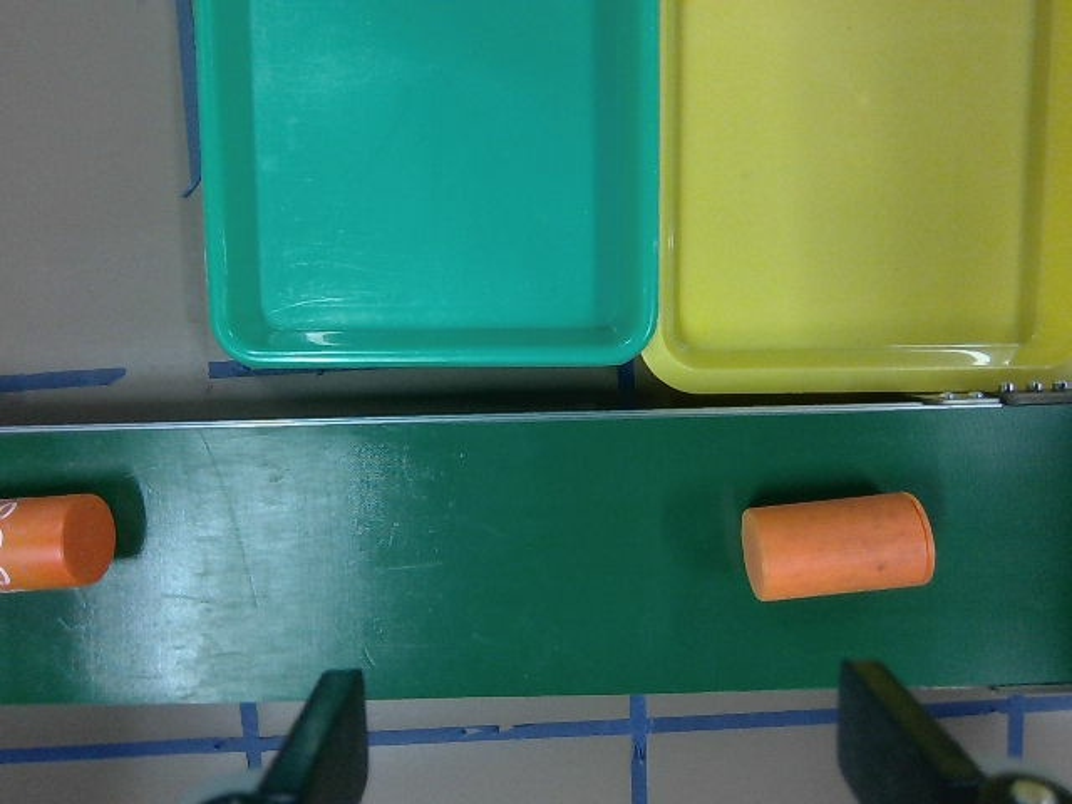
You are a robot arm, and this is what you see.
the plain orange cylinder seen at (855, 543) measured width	46 millimeters.
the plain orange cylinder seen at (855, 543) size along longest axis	91 millimeters.
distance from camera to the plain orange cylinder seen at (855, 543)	383 millimeters.
